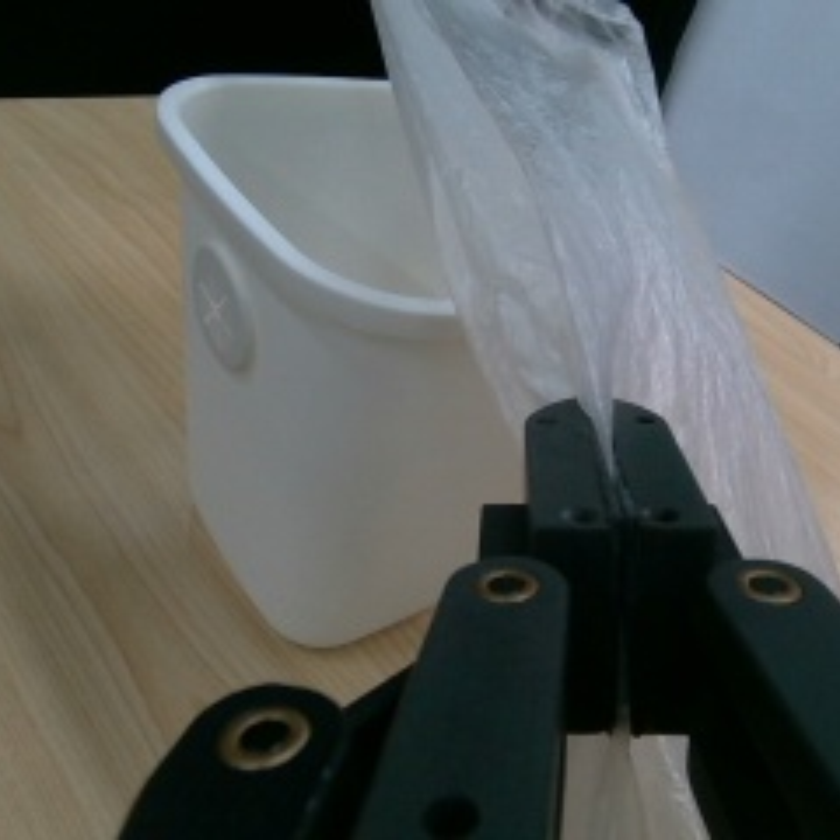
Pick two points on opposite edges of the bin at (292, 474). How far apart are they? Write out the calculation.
Actual size ≈ 18.5 cm
Opposite edges: (214, 78), (408, 618)
Size in the image = √((408 - 214)² + (618 - 78)²) = 574 px
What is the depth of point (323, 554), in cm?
22.5
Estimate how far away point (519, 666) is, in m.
0.061
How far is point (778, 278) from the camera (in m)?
1.923
